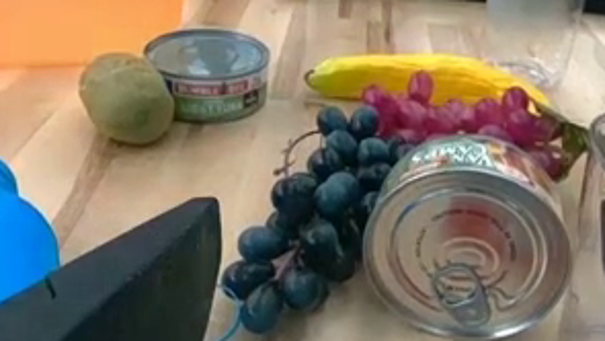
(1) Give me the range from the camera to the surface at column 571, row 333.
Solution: Approximately 30.0cm
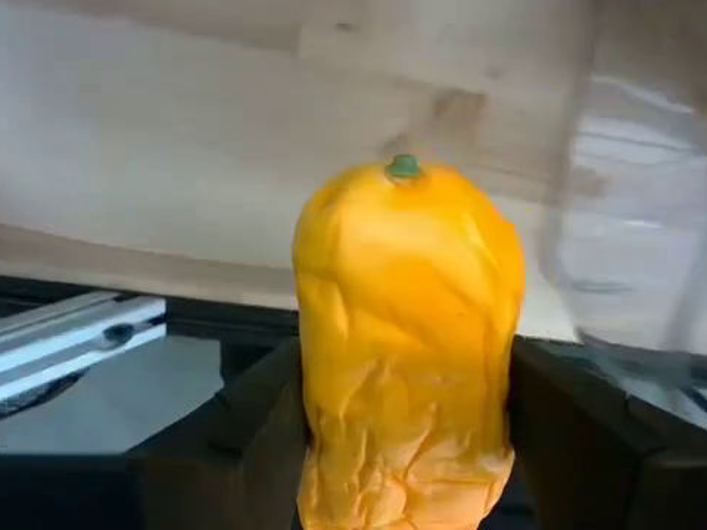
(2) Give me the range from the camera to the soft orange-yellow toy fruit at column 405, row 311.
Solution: Approximately 8.2cm
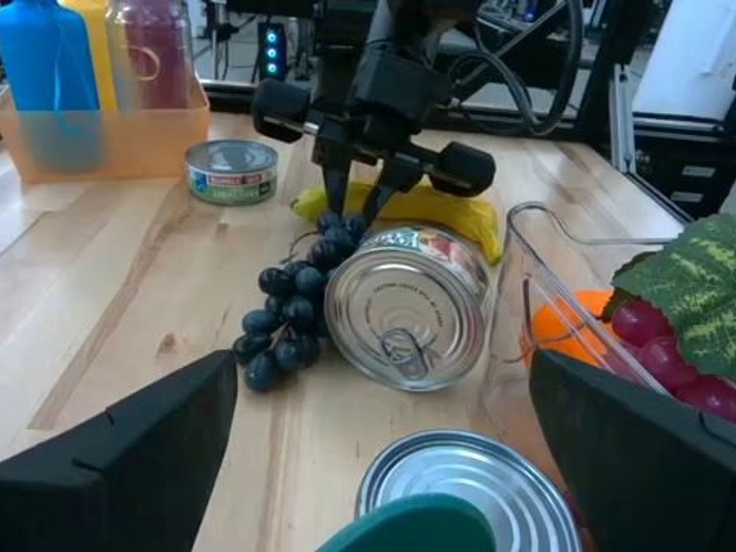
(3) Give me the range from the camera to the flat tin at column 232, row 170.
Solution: Approximately 43.8cm
